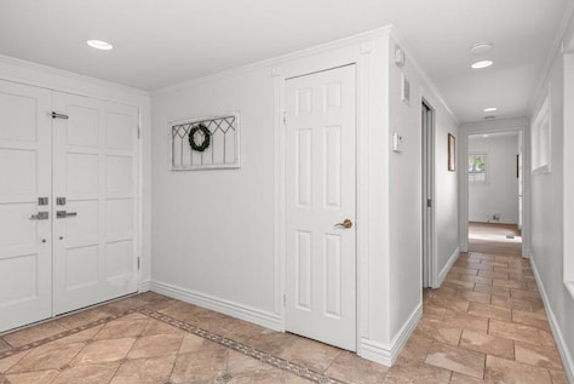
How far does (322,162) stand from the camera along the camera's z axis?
2685 millimetres

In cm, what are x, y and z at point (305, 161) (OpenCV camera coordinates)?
(16, -25, 279)

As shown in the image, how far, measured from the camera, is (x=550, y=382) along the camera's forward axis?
214 cm

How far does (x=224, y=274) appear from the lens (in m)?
3.40

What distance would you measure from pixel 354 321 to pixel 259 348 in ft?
2.46

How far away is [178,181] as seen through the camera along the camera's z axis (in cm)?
378

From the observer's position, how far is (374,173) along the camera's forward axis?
2431 mm

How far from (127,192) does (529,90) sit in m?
4.71

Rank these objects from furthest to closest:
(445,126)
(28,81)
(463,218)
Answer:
(463,218)
(445,126)
(28,81)

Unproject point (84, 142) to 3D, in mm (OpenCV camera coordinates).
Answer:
(-2028, -505, 3546)

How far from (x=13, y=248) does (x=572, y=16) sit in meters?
4.46

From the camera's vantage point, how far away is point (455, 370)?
90.8 inches

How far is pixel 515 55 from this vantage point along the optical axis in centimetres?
274

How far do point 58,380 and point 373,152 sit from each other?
2.57m

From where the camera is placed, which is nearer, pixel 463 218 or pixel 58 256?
pixel 58 256

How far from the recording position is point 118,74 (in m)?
3.39

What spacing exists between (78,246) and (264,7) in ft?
9.61

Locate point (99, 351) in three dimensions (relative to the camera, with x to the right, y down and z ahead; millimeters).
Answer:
(-1403, 1198, 2706)

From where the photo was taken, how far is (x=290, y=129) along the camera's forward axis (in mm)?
2852

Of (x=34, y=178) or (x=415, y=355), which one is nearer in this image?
(x=415, y=355)

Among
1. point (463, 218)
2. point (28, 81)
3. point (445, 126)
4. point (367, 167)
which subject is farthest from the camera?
point (463, 218)

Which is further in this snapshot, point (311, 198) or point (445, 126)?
point (445, 126)

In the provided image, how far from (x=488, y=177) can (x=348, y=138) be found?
8593mm
